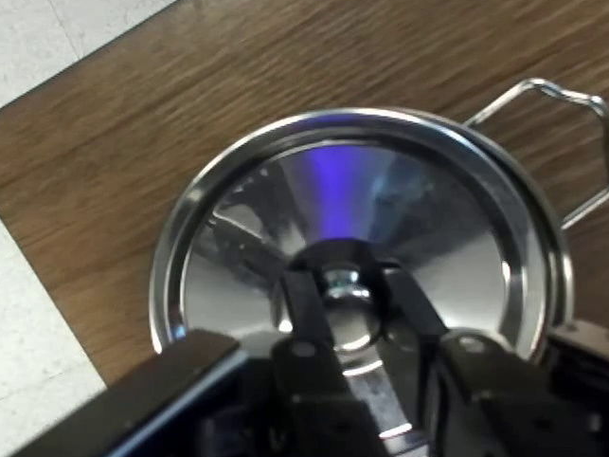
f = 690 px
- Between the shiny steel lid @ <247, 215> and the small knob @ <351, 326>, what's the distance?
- about 3.8 centimeters
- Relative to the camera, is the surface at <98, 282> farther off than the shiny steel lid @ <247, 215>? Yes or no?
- yes
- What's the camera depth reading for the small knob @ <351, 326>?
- about 16.8 centimeters
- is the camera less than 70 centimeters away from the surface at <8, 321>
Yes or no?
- no
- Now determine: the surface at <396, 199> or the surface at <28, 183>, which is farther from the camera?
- the surface at <28, 183>
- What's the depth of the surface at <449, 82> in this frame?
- about 19.7 centimeters
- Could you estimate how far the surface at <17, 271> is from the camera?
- about 96.1 centimeters
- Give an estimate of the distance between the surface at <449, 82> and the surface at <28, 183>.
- about 12.8 centimeters
